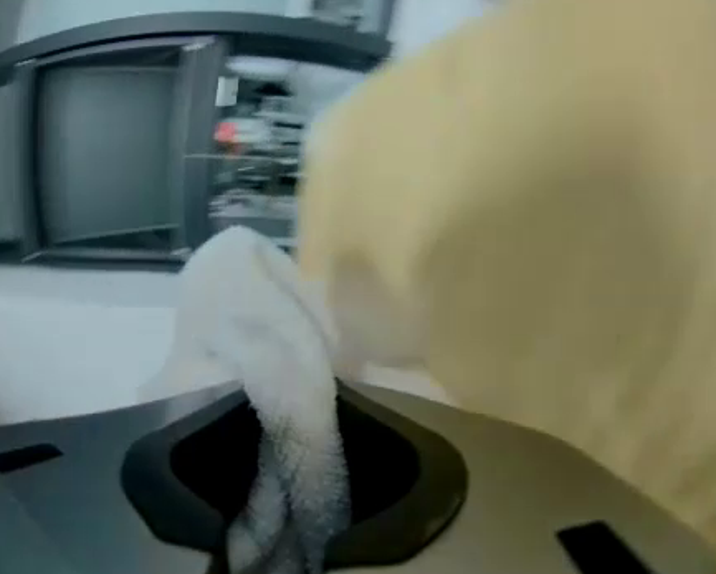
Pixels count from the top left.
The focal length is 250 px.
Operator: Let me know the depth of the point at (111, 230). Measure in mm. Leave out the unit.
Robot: 806
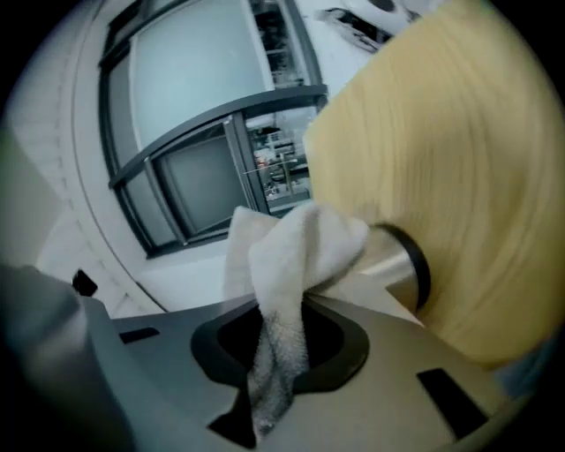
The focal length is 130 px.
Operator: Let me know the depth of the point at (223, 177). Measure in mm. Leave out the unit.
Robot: 1113
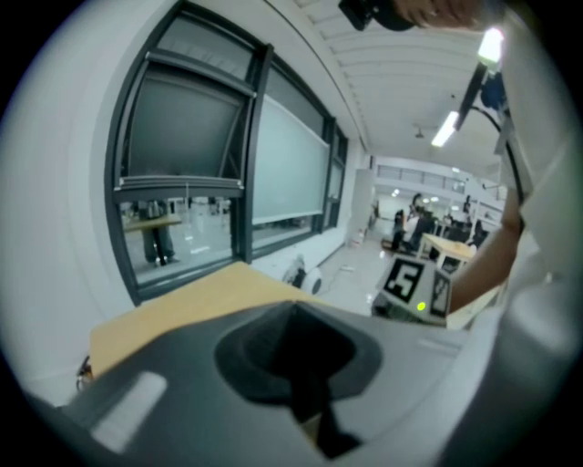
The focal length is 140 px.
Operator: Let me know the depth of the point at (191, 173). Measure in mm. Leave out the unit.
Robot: 866
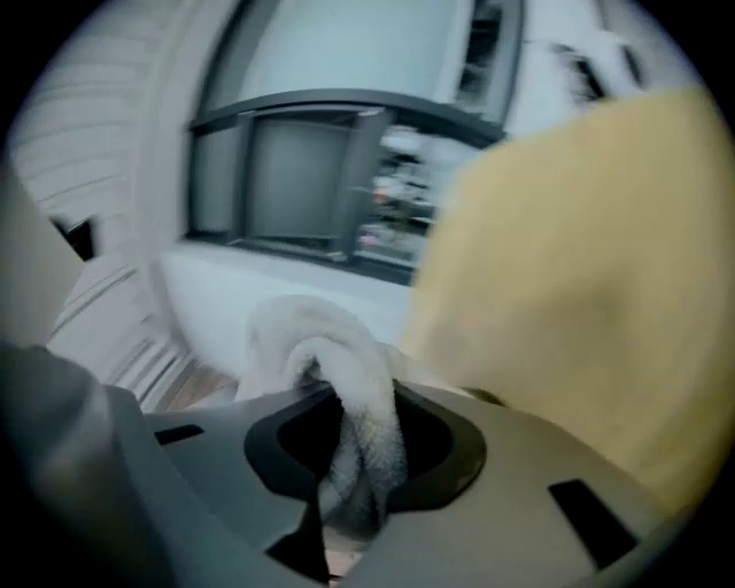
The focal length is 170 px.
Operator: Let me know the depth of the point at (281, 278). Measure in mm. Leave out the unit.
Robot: 837
